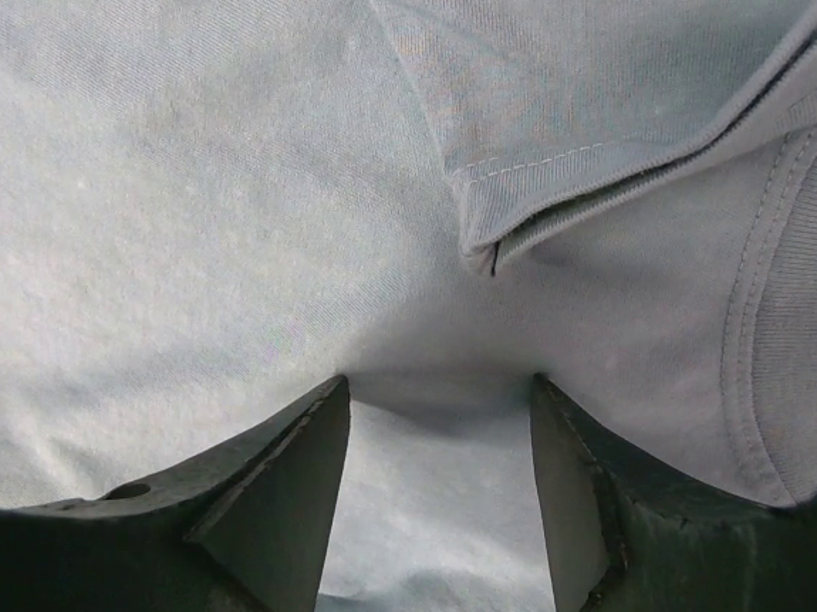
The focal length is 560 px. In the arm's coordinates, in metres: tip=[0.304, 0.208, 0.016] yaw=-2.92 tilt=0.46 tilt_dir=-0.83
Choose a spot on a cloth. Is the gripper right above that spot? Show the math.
Cloth: at (444, 193)
Going straight down, the gripper lands at: (437, 391)
Offset right in the picture ≈ 0.001 m
Offset up in the picture ≈ 0.052 m
Picture right, in the arm's axes = (cos(yaw), sin(yaw)) = (cos(-2.92), sin(-2.92)) = (-0.976, -0.220)
Picture up, in the arm's axes = (-sin(yaw), cos(yaw)) = (0.220, -0.976)
Move = offset right × picture right + offset up × picture up = 0.001 × (-0.976, -0.220) + 0.052 × (0.220, -0.976) = (0.010, -0.051) m
New position = tip + move = (0.304, 0.208) + (0.010, -0.051) = (0.314, 0.157) m
Length of the move = √(0.010² + (-0.051)²) = 0.052 m
Lined up (within 0.02 m)? 0.052 ≥ 0.02, so no
